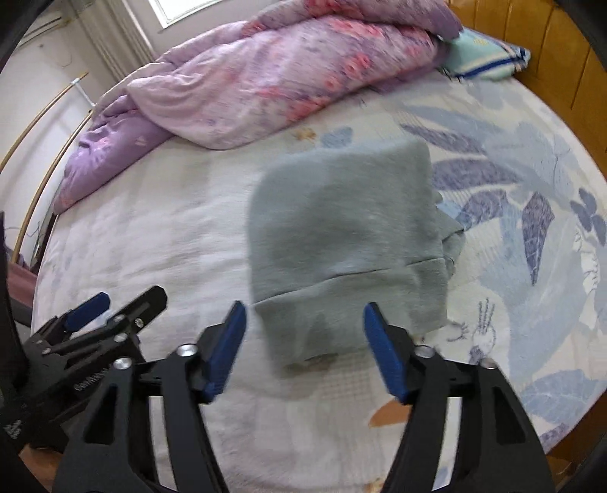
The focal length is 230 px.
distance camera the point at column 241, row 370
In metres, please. 0.251 m
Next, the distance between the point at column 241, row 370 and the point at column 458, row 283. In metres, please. 0.287 m
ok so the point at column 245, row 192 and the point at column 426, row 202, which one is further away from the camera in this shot the point at column 245, row 192
